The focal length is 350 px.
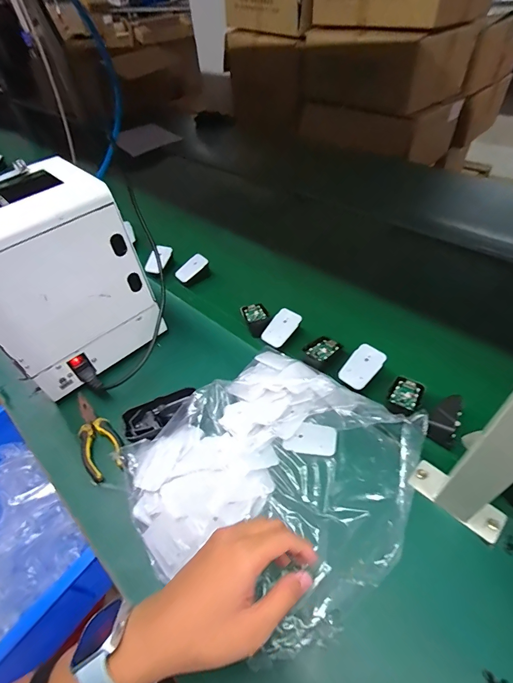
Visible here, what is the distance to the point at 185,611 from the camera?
26.6 cm

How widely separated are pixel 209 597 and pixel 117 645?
0.244 ft

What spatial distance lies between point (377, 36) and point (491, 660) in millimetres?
1577

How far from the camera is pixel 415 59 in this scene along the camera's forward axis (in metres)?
1.158

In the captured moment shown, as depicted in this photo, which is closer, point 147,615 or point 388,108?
point 147,615

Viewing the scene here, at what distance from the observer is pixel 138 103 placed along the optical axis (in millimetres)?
1581

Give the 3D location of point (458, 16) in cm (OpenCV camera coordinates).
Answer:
(65.2, -104.9, 114.2)

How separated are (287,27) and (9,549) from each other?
1984 mm

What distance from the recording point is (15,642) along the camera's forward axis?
46.7cm

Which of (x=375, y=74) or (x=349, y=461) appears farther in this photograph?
(x=375, y=74)

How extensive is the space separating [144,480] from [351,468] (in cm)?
25.9

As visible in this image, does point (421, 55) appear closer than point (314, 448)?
No

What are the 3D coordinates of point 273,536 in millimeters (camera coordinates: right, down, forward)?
(14, 165, 299)

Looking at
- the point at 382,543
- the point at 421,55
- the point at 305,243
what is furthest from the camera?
the point at 305,243

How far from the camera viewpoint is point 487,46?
1.350 m

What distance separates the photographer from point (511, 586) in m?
0.359

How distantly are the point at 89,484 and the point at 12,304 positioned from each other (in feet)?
0.822

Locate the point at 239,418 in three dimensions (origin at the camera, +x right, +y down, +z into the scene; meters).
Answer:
(-0.024, 0.105, 0.486)

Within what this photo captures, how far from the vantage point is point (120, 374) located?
1.884 ft

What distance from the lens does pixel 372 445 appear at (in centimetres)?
46.7

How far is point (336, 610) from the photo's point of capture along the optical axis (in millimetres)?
352

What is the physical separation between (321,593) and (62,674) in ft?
0.768

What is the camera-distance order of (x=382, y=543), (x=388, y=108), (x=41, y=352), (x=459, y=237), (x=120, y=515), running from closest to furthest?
(x=382, y=543)
(x=120, y=515)
(x=41, y=352)
(x=459, y=237)
(x=388, y=108)
